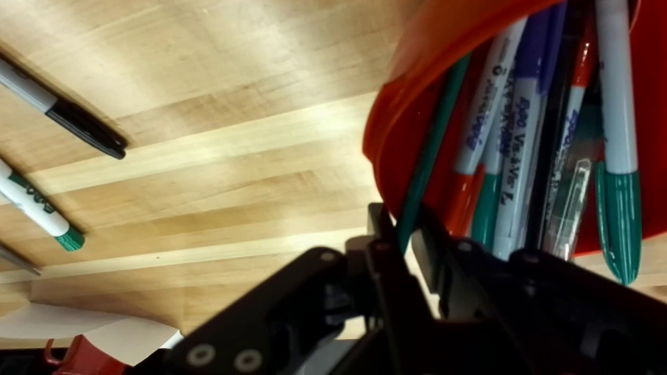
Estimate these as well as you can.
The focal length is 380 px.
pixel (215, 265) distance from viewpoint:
16 in
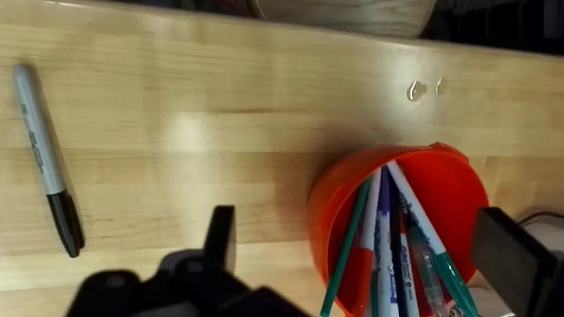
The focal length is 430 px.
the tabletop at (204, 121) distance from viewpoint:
13 in
